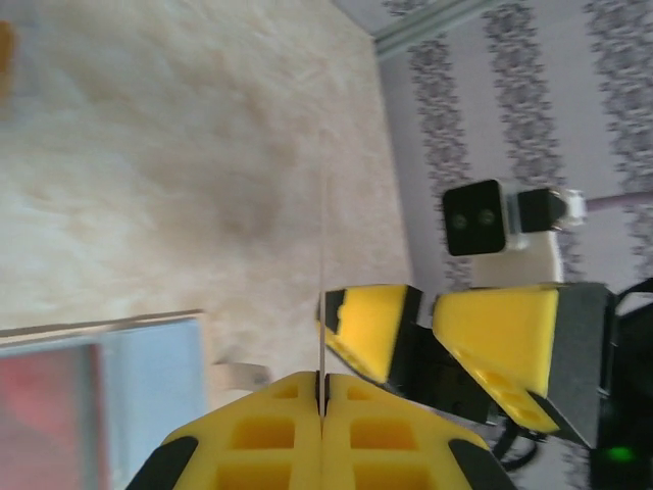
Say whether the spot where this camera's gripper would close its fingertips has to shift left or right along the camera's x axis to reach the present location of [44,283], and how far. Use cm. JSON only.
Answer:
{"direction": "left", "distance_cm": 15.7}

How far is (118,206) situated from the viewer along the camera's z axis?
0.885 feet

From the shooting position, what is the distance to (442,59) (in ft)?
2.302

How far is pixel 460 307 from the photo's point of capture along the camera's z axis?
13.5 cm

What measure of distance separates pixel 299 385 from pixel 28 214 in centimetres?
21.9

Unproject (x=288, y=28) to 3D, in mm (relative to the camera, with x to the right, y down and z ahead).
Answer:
(-38, -264, 478)

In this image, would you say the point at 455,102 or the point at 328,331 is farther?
the point at 455,102

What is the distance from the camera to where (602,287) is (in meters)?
0.149

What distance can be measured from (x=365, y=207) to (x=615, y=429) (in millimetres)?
397

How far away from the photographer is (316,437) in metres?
0.064

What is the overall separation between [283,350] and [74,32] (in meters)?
0.296

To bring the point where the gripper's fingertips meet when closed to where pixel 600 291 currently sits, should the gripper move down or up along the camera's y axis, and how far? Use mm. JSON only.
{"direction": "up", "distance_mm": 18}

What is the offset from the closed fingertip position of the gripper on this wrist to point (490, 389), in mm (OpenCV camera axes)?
(61, 17, 51)

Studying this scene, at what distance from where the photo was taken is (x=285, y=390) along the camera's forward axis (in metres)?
0.080

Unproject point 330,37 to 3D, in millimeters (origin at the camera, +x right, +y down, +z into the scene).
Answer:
(15, -298, 565)

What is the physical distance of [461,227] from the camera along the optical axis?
0.740ft

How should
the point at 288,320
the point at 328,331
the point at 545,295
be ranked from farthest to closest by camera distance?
the point at 288,320 > the point at 328,331 > the point at 545,295

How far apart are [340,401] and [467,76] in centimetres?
72.4

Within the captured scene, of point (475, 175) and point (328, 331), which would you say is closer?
point (328, 331)

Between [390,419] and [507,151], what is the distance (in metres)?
0.667

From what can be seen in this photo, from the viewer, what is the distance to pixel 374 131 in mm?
638

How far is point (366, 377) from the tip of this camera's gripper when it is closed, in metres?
0.145

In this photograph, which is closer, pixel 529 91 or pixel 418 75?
pixel 529 91

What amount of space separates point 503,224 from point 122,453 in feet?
0.836

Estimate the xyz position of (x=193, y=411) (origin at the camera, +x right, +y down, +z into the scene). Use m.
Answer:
(-0.090, 0.117, 0.285)

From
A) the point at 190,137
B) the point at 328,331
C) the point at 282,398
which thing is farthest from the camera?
the point at 190,137

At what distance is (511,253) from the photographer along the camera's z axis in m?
0.210
